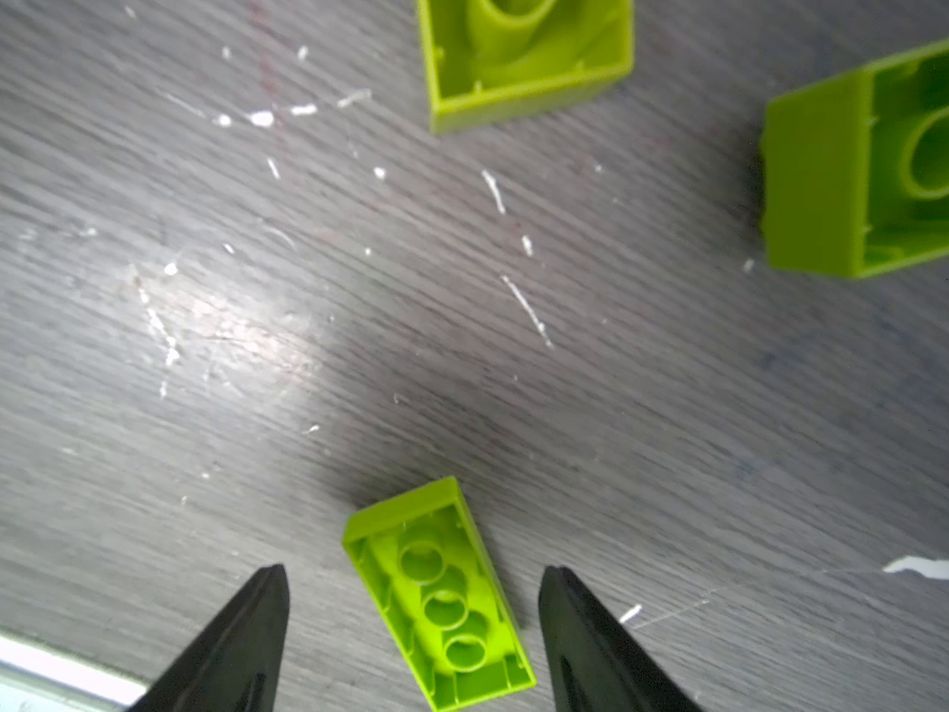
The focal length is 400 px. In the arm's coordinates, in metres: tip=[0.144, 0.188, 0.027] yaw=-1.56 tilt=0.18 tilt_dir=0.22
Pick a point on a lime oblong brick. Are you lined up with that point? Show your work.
Lime oblong brick: at (438, 598)
Going straight down, the gripper lands at: (426, 560)
Gap right in the image: about 0.004 m
Gap up in the image: about -0.016 m
Image right, in the arm's axes = (cos(yaw), sin(yaw)) = (cos(-1.56), sin(-1.56)) = (0.011, -1.000)
Image up, in the arm's axes = (-sin(yaw), cos(yaw)) = (1.000, 0.011)
Move = gap right * image right + gap up * image up = 0.004 * (0.011, -1.000) + (-0.016) * (1.000, 0.011) = (-0.016, -0.004) m
New position = tip + move = (0.144, 0.188) + (-0.016, -0.004) = (0.128, 0.184) m
Length of the move = sqrt((-0.016)^2 + (-0.004)^2) = 0.016 m
Lined up (within 0.02 m)? 0.016 < 0.02, so yes
